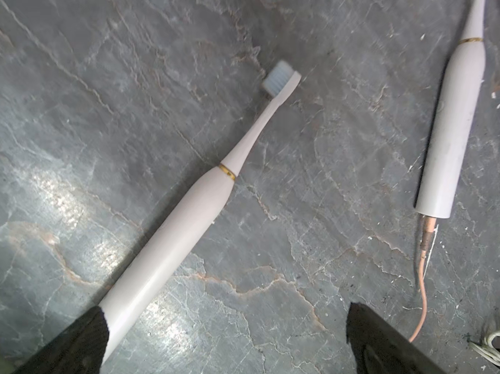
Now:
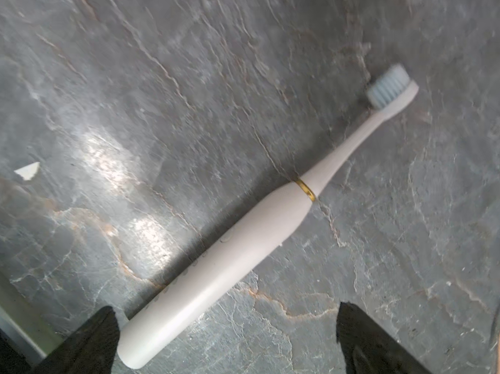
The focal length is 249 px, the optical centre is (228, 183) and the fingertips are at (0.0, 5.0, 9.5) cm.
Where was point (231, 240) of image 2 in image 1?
[167, 225]
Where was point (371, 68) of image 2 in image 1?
[264, 66]
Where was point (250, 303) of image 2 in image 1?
[201, 287]
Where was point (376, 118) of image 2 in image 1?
[273, 105]
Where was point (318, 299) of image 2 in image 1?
[263, 272]
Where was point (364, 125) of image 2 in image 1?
[265, 111]
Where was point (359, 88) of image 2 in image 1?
[258, 82]
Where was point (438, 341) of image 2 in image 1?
[375, 292]
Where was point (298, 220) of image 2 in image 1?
[224, 199]
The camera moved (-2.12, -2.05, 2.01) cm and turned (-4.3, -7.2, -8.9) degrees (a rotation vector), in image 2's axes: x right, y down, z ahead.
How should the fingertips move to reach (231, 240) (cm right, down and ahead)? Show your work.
In image 1: (167, 225)
Lens distortion: small
With the camera's turn undone = (167, 225) rotated by (4.3, 7.2, 8.9) degrees = (195, 198)
Disparity in y = 198 - 240 = -42 px
Pixels from centre = 198 - 183 = 15 px
Depth = (focal length · move down - pixels from centre · move ahead) / disparity = (249 · (-2.05) - 15 · 2.01) / (-42) = (-510.45 - 30.15) / (-42) = -540.6 / (-42) = 12.9 cm
Right of the camera ≈ 0.1 cm
Down from the camera ≈ 2.8 cm
Offset = (right, down, depth) - fingertips = (0.1, 2.8, 12.9) - (0.0, 5.0, 9.5) = (0.1, -2.2, 3.4) cm
Between the fingers? no
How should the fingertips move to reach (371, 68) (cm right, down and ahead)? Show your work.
In image 1: (264, 66)
Lens distortion: small
With the camera's turn undone = (264, 66) rotated by (4.3, 7.2, 8.9) degrees = (319, 48)
Disparity in x = 319 - 371 = -52 px
Pixels from centre = 319 - 228 = 91 px
Depth = (focal length · move right - pixels from centre · move ahead) / disparity = (249 · (-2.12) - 91 · 2.01) / (-52) = (-527.88 - 182.91) / (-52) = -710.79 / (-52) = 13.7 cm
Right of the camera ≈ 7.9 cm
Down from the camera ≈ -5.9 cm
Offset = (right, down, depth) - fingertips = (7.9, -5.9, 13.7) - (0.0, 5.0, 9.5) = (7.9, -10.9, 4.2) cm
Between the fingers? no
